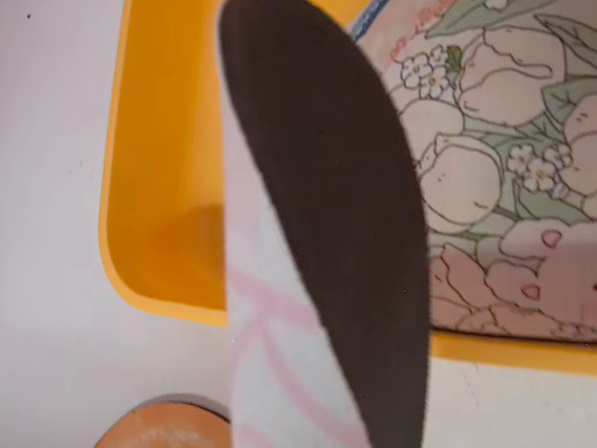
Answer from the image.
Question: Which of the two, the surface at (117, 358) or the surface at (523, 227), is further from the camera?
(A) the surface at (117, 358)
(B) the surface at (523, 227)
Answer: (A)

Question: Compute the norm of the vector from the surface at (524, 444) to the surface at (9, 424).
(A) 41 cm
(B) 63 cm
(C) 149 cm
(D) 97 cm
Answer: (A)

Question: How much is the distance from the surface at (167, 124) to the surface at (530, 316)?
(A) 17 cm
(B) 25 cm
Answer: (B)

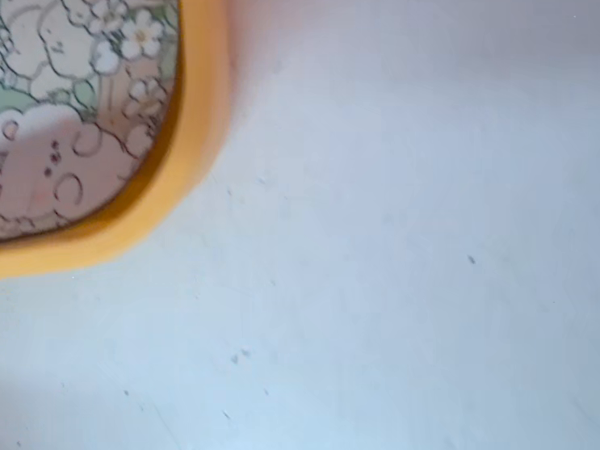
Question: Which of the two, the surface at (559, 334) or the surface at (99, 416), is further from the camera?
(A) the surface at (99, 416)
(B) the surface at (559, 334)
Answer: (A)

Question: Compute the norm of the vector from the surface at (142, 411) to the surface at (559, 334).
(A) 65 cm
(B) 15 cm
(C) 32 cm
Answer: (B)

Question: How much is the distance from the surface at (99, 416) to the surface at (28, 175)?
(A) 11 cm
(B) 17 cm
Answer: (A)

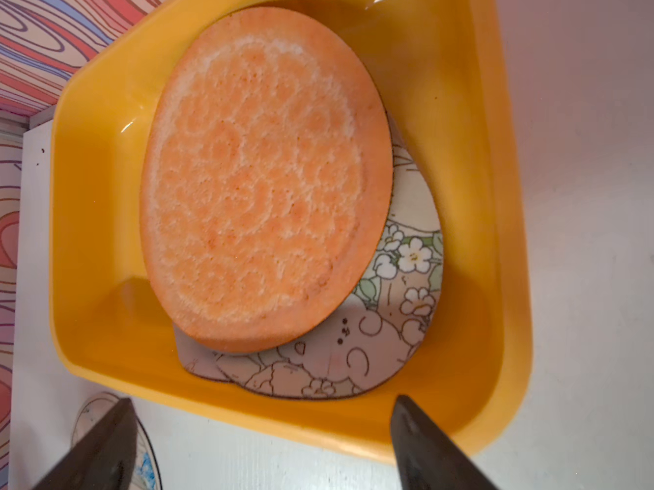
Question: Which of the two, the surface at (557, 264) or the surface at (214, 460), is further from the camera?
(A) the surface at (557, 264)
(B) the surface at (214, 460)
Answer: (B)

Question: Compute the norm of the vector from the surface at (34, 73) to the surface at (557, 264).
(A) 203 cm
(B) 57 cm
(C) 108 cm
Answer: (B)

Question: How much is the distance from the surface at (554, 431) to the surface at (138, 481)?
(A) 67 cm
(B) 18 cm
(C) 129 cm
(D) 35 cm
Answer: (D)

